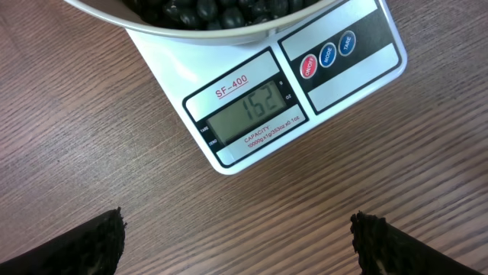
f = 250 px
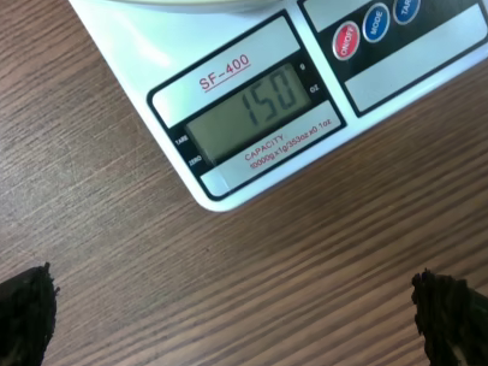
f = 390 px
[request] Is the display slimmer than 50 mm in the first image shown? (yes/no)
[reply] yes
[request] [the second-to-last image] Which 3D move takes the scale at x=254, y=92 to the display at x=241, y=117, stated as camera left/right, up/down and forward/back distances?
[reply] left 9 mm, down 16 mm, forward 3 mm
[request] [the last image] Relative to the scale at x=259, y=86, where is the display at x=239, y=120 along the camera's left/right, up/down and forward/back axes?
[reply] left 8 mm, down 14 mm, forward 2 mm
